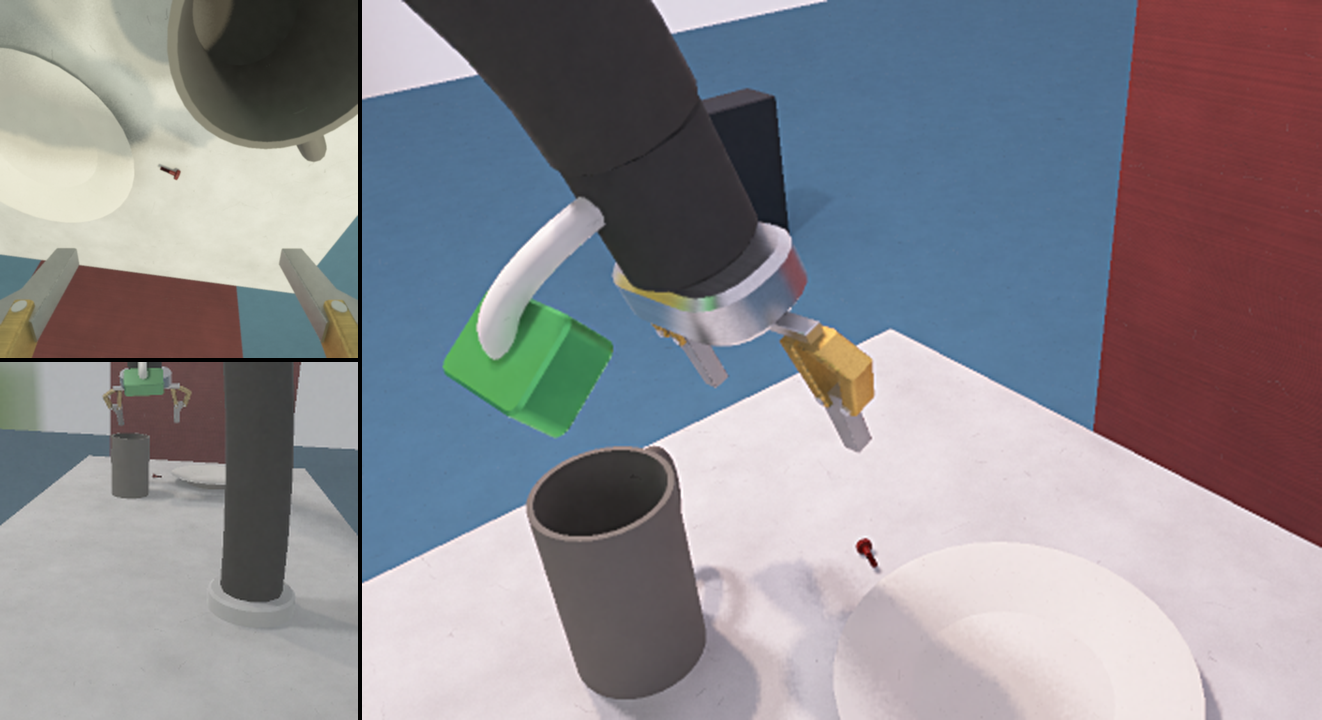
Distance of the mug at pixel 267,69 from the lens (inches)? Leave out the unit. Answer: 5.8
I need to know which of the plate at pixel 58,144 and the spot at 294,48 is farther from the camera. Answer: plate at pixel 58,144
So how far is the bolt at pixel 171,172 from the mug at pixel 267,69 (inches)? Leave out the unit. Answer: 4.5
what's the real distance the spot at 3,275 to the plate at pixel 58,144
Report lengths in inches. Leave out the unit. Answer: 80.0
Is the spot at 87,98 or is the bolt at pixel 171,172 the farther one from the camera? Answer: bolt at pixel 171,172
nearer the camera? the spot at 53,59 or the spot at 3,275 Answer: spot at 53,59
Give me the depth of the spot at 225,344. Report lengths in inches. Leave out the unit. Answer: 22.8
